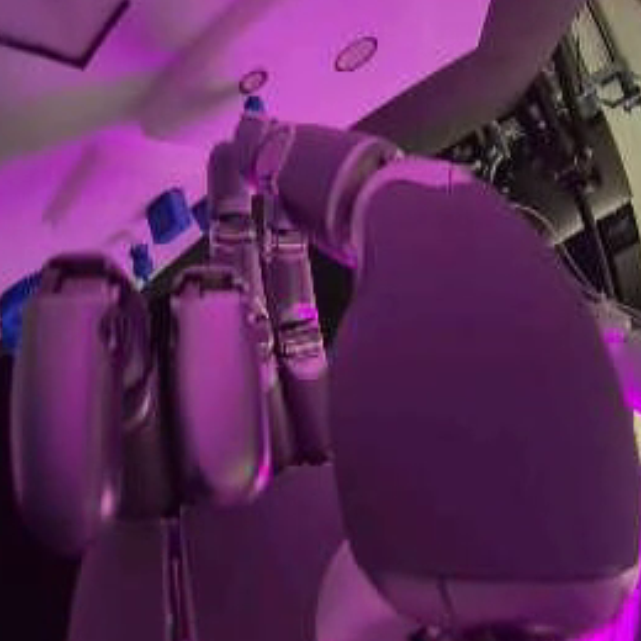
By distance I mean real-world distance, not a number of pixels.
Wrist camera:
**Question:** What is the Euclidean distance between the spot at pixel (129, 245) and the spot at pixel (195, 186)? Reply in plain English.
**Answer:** Straight line: 0.067 meters.

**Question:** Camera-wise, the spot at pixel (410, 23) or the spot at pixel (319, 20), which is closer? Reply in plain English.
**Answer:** That would be the spot at pixel (319, 20).

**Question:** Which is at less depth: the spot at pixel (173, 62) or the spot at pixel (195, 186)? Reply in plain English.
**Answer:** The closer one is the spot at pixel (173, 62).

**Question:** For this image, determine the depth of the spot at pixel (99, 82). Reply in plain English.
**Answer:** It's about 0.080 meters away.

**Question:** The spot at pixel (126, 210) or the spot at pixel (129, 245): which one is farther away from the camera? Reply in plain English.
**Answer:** The more distant is the spot at pixel (129, 245).

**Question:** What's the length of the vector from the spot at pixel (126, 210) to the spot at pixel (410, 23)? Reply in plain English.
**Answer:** About 0.168 meters apart.

